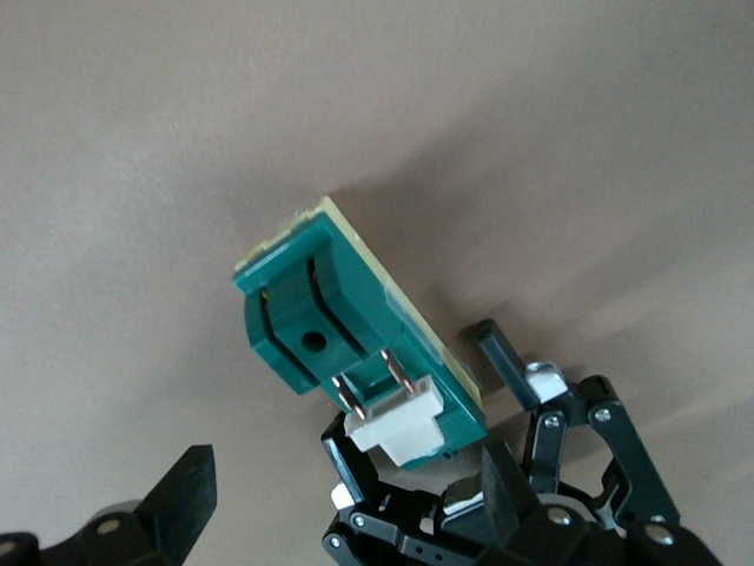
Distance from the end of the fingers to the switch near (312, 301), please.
6 centimetres
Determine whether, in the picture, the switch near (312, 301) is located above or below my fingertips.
above
